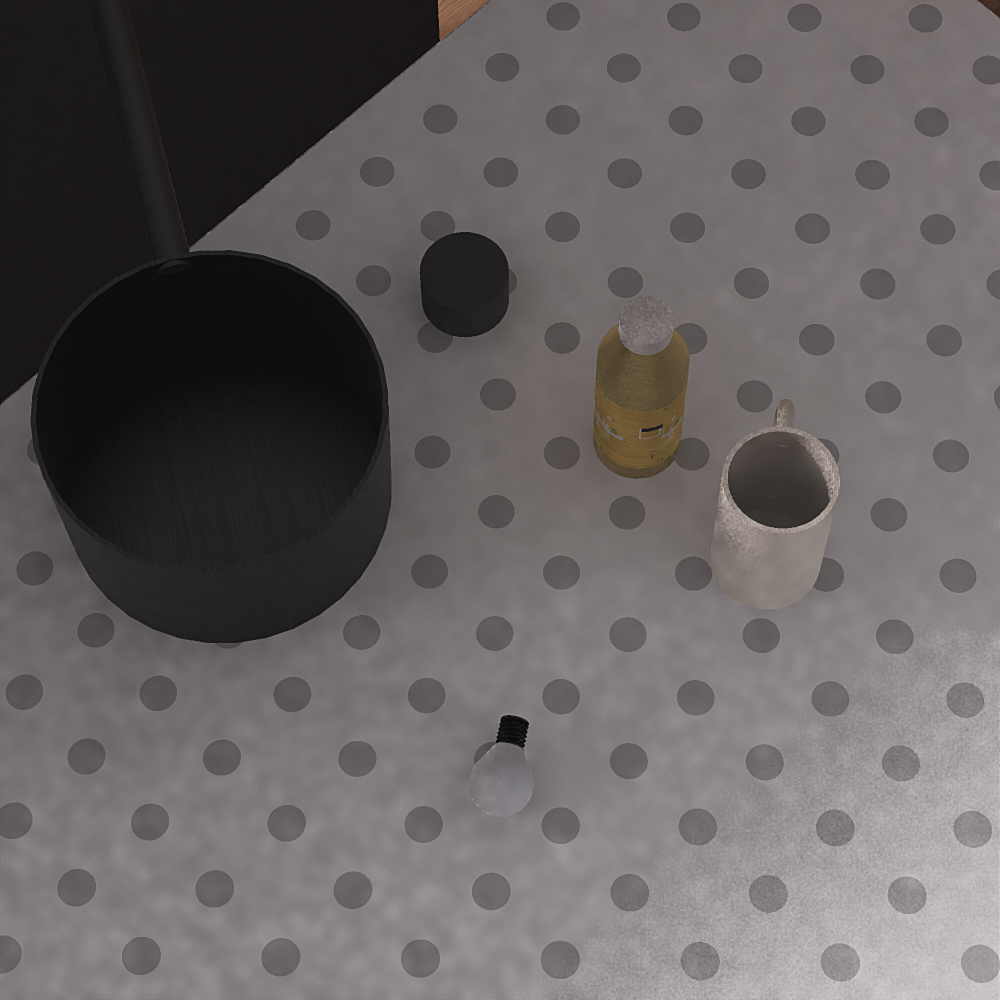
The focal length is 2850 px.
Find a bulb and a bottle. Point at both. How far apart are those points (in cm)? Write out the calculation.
Bulb: at (504, 771), depth ≈ 158.5 cm
Bottle: at (640, 390), depth ≈ 159.6 cm
Offset in the image plane ≈ 22.6 cm
Depth offset = 159.6 − 158.5 = 1.1 cm
Straight-line distance = √(offset in the image plane² + depth offset²) = √(22.6² + 1.1²) = 22.6 cm
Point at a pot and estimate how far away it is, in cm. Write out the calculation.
Location: (210, 418)
Edges: (77, 308), (378, 352)
Apparent size = √((378 − 77)² + (352 − 308)²) = 304 px
Physical size ≈ 17.3 cm
Depth = focal length × physical size ÷ apparent size = 2850 × 17.3 ÷ 304 = 162.2 cm
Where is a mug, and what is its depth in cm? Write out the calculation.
Location: (775, 496)
Edges: (719, 493), (832, 515)
Apparent size = √((832 − 719)² + (515 − 493)²) = 115 px
Physical size ≈ 6.3 cm
Depth = focal length × physical size ÷ apparent size = 2850 × 6.3 ÷ 115 = 156.1 cm
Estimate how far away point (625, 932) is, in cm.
158.4
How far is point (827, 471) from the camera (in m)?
1.590
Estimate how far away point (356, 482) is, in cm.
169.4
